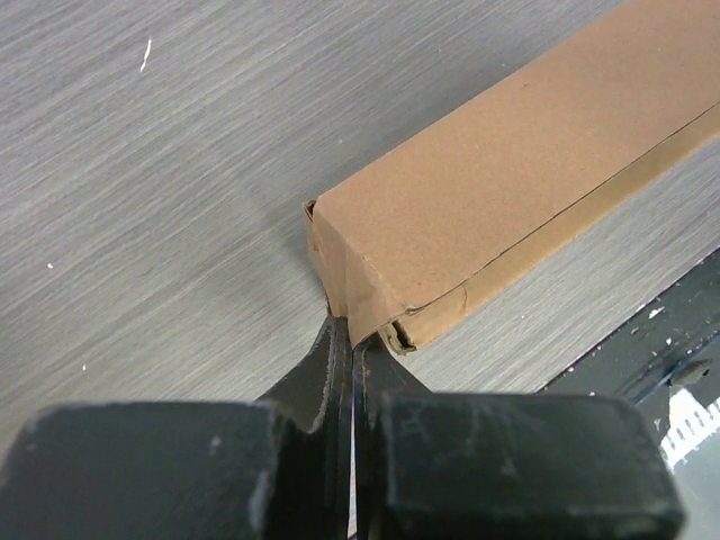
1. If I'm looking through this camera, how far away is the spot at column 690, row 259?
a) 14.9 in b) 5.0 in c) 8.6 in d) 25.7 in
a) 14.9 in
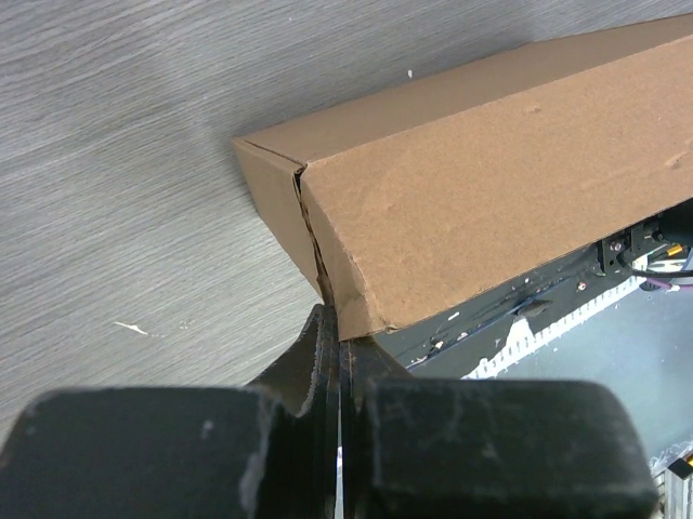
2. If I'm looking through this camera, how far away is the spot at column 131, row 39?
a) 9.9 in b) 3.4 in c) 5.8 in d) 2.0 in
a) 9.9 in
